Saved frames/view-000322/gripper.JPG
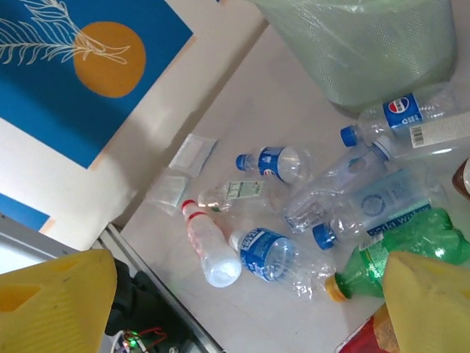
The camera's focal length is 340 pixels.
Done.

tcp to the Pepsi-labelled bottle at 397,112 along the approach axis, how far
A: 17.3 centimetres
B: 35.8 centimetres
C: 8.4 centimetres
B
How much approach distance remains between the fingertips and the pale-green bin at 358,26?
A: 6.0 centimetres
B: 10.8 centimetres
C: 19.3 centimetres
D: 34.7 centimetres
D
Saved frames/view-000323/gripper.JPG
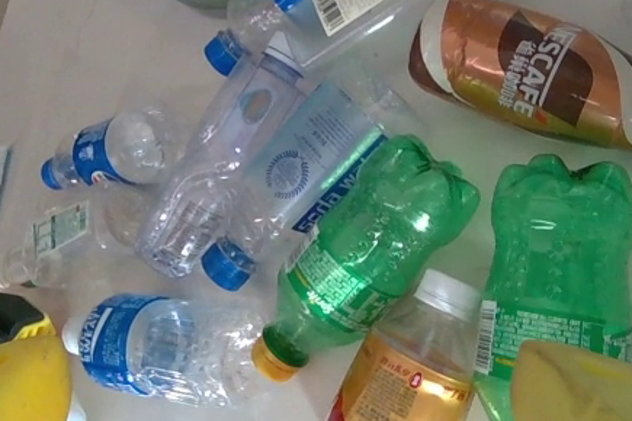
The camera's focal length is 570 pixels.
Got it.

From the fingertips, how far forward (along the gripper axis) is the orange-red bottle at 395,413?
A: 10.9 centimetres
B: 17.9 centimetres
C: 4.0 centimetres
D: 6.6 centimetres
A
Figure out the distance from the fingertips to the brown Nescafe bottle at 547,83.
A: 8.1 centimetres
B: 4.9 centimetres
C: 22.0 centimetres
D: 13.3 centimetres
C
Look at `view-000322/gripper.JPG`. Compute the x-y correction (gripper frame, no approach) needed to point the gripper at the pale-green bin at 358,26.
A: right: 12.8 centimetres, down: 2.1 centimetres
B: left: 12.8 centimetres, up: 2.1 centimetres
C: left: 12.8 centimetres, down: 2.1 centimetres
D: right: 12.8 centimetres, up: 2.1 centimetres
D
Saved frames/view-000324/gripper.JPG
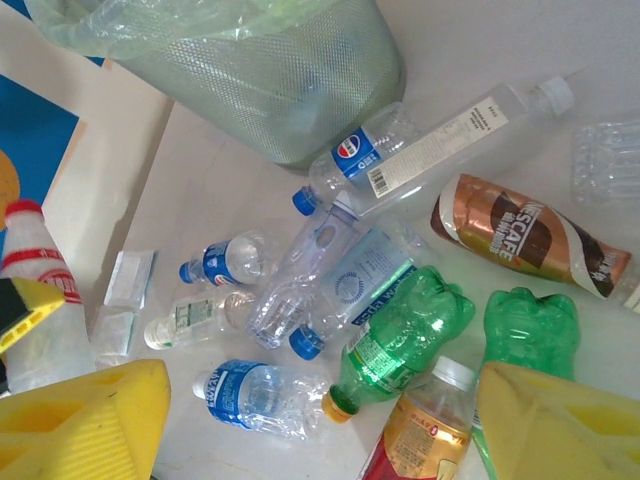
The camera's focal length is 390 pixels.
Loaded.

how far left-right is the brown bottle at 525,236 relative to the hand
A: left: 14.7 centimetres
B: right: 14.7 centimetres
B
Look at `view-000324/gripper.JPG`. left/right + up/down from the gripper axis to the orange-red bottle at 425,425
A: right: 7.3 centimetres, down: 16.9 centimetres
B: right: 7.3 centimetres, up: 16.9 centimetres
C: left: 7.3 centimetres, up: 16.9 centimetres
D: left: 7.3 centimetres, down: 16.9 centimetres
A
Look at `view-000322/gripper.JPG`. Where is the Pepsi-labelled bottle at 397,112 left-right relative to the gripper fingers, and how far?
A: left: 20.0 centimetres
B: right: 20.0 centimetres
B
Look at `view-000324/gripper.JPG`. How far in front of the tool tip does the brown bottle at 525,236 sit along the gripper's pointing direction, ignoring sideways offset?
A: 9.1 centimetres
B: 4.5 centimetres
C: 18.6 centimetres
C
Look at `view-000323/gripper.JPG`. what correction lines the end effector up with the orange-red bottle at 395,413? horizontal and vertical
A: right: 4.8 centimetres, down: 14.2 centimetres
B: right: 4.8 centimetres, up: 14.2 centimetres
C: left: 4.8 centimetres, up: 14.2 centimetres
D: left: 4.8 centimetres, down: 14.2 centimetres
A
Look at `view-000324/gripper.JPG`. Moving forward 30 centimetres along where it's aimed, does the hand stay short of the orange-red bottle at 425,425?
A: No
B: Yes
A
